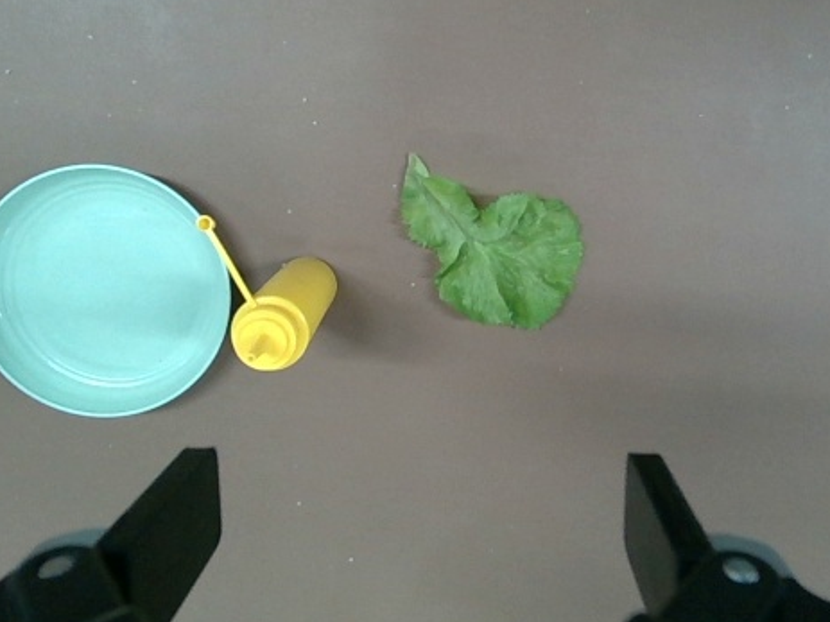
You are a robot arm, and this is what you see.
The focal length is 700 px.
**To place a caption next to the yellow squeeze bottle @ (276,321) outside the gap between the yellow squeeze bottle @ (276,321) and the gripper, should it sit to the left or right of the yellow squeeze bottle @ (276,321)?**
Left

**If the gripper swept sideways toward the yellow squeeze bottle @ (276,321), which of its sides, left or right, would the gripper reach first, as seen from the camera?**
Right

